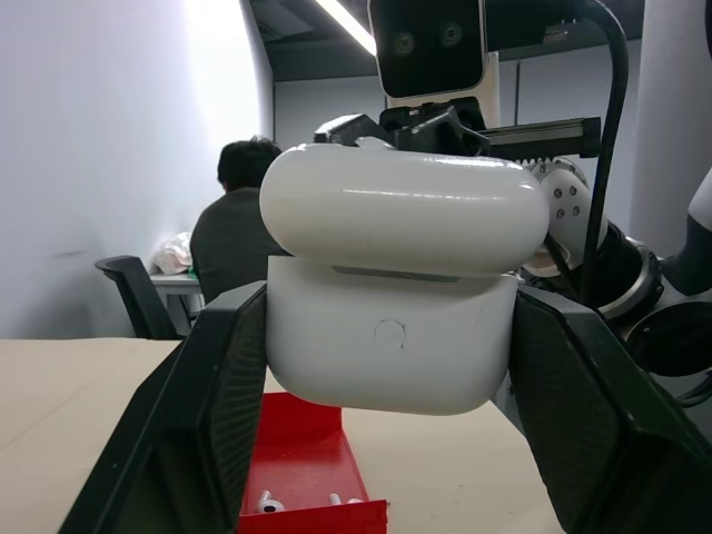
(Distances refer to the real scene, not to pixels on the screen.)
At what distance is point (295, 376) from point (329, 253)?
0.089 feet

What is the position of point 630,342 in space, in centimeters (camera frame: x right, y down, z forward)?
(18.2, 4.8, 28.0)

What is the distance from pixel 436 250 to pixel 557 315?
0.077 feet

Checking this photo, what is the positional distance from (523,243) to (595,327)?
0.72 inches

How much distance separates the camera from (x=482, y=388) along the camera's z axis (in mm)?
85

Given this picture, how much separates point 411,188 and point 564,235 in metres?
0.197

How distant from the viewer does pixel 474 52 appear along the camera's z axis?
161 millimetres

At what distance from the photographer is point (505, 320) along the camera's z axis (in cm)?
8.5

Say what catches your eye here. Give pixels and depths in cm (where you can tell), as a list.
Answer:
- person (235, 238)
- white case (389, 335): 8.5 cm

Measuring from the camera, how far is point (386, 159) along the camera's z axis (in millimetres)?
80

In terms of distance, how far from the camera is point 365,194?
0.246 ft

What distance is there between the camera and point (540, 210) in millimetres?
77

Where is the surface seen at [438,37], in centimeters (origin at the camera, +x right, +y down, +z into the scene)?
(3.3, -8.7, 16.2)

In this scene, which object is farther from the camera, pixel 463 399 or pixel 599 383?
pixel 463 399

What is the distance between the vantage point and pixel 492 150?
17.3cm

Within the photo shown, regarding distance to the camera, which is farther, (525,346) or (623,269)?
(623,269)

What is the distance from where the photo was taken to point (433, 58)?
0.166 m
